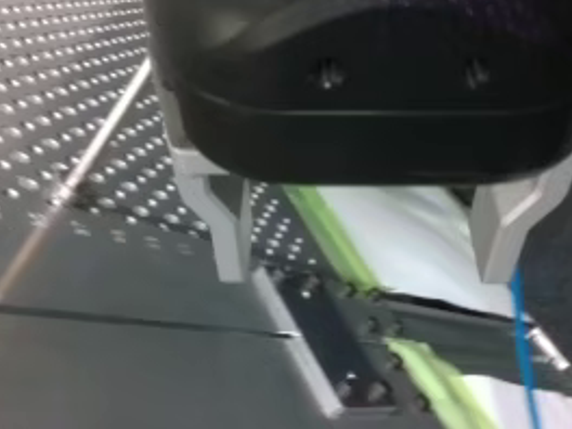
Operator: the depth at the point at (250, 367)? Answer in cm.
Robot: approximately 30.6 cm
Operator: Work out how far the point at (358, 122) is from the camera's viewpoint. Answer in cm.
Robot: approximately 9.1 cm
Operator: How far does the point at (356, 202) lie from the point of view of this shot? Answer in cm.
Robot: approximately 59.7 cm
